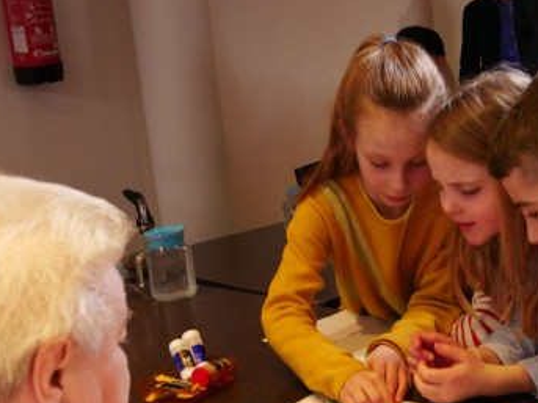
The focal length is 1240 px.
> What's the distance to the blonde girl in yellow sweater from the camera position?
Approx. 1.9m.
